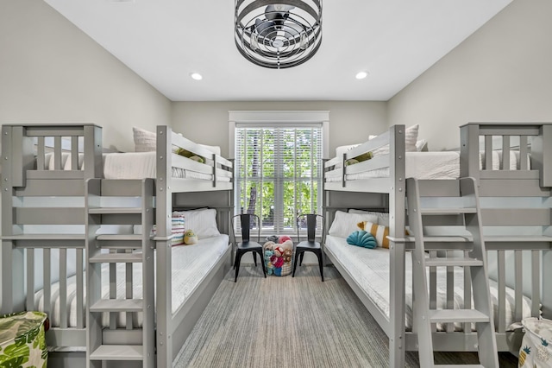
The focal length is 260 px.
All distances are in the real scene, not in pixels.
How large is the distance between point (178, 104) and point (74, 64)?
73.2 inches

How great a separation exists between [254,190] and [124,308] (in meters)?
2.73

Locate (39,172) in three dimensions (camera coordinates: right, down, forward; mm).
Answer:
(-1424, -70, 1544)

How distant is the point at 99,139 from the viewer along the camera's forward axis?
157 cm

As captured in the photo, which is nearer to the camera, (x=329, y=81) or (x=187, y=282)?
(x=187, y=282)

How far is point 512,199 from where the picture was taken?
5.42 feet

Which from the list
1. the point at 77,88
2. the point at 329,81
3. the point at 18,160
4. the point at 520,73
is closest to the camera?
the point at 18,160

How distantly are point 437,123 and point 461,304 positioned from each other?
6.41 ft

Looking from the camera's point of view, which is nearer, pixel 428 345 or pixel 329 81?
pixel 428 345

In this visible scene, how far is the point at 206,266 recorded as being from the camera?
236cm

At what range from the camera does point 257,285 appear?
3.14 m

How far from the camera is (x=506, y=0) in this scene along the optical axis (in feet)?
6.10

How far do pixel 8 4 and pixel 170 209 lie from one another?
1657 mm

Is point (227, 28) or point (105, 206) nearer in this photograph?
point (105, 206)

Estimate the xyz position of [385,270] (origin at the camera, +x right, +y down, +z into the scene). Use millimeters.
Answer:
(909, 717, 2123)

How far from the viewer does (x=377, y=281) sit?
1.91m

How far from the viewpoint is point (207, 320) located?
235 centimetres

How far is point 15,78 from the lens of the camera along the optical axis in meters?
1.66

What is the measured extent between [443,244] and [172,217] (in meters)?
2.79

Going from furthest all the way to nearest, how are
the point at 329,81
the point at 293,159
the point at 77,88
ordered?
the point at 293,159 → the point at 329,81 → the point at 77,88

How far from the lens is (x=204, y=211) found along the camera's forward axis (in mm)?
3572

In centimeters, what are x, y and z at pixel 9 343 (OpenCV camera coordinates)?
(-124, 74, 120)

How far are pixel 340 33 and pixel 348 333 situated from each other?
8.38 feet
